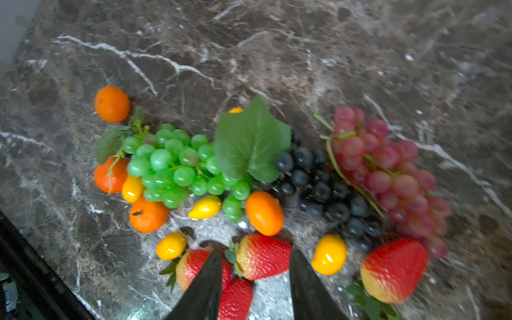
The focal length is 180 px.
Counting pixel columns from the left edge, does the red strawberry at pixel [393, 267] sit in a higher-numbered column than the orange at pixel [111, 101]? Yes
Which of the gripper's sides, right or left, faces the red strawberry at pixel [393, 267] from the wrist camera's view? Right
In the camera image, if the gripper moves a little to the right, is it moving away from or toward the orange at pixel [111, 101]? Away from
